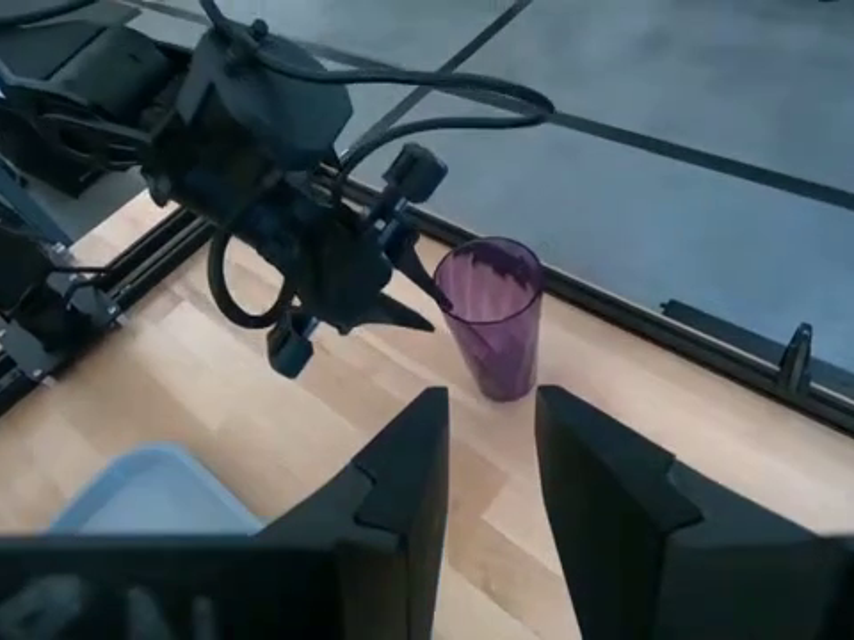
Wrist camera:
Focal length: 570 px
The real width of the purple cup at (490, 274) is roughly 7.6 centimeters.
